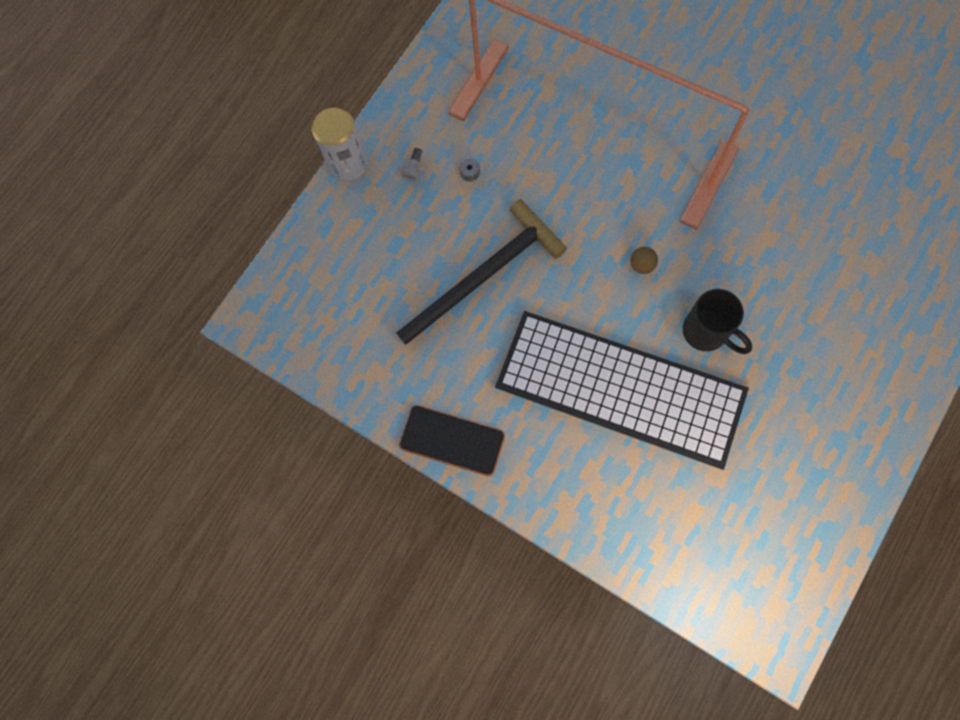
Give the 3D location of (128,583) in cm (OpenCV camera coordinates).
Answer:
(-87.1, 55.4, 197.7)

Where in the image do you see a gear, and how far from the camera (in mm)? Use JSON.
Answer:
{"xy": [469, 170], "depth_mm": 1301}

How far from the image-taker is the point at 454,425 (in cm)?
120.5

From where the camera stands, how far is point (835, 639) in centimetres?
186.3

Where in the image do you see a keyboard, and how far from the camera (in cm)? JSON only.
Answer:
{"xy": [623, 389], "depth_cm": 119.8}

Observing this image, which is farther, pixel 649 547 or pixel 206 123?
pixel 206 123

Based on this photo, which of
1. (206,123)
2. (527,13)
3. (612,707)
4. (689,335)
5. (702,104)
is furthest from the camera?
(206,123)

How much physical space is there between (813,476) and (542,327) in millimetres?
454

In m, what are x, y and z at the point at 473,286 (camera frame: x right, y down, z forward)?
(-0.010, -0.115, 1.248)

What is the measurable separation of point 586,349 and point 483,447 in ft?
0.712

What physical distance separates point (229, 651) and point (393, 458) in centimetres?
60.3

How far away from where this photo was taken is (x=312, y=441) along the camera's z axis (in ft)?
6.711

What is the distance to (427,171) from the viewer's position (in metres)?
1.326

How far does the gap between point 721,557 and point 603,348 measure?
1.140ft

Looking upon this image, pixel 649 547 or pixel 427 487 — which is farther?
pixel 427 487

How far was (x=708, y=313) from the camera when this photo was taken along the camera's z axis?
123.5 centimetres

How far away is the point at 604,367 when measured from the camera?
3.973 feet

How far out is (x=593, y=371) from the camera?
1207 millimetres

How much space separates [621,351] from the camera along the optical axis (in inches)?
47.75
